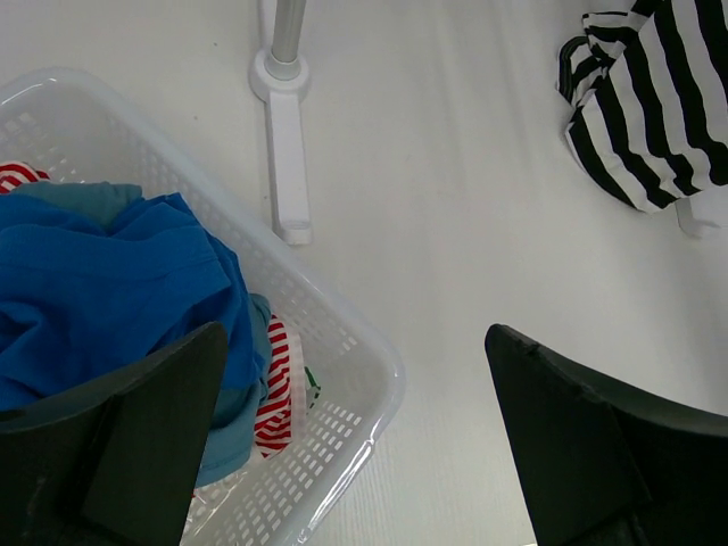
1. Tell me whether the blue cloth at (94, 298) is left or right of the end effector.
Confirmed: left.
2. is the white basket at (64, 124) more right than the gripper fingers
No.
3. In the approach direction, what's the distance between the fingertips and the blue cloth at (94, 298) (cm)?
That'd be 6.3 cm.
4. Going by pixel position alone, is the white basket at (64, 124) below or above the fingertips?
The white basket at (64, 124) appears above the fingertips in the image.
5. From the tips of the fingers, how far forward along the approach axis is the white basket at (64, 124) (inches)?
About 8.4 in, forward only.
